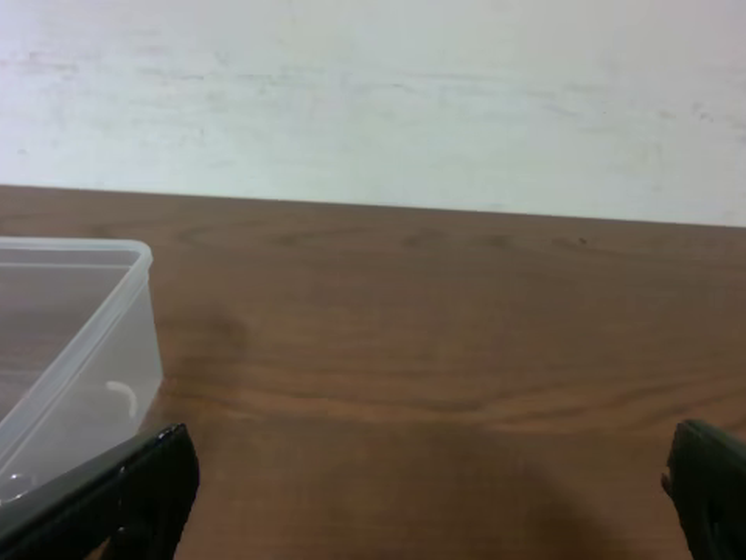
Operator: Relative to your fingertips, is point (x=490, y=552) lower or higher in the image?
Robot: Lower
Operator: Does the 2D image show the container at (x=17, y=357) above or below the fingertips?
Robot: Above
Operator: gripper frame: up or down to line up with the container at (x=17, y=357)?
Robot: Down
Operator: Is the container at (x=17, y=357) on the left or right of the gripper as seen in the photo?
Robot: Left
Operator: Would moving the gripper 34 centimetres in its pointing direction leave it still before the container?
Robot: No
